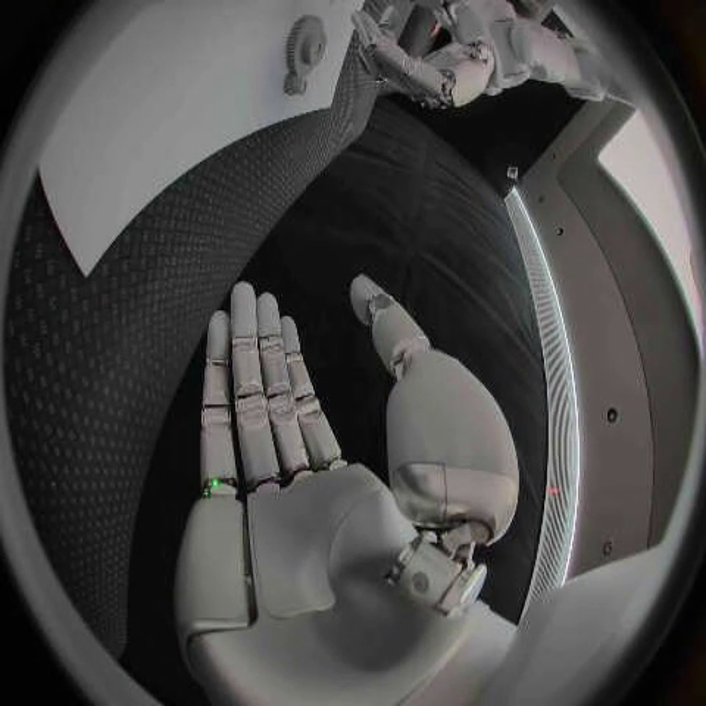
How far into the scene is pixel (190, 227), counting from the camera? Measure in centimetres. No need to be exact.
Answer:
13 centimetres.
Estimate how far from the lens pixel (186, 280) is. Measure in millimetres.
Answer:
150 millimetres.
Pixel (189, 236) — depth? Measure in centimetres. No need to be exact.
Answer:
13 centimetres.
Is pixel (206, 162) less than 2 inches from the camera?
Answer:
No.
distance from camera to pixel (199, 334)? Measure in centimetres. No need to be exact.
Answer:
21 centimetres.
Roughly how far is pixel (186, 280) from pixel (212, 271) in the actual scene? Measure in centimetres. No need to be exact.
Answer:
4 centimetres.
